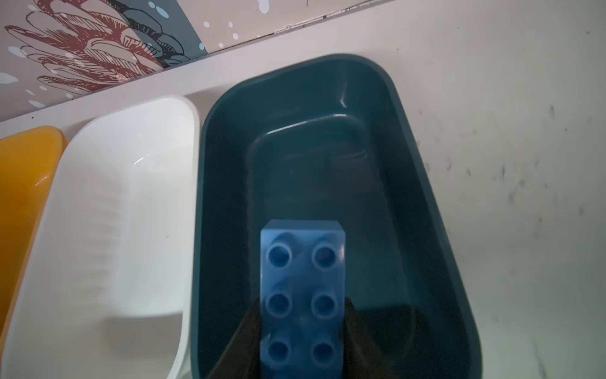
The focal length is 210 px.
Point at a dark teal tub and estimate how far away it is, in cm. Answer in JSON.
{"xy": [308, 146], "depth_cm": 23.0}
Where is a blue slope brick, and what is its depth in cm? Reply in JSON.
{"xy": [301, 246], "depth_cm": 7.6}
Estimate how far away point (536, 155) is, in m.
0.184
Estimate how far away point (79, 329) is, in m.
0.201
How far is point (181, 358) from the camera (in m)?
0.133
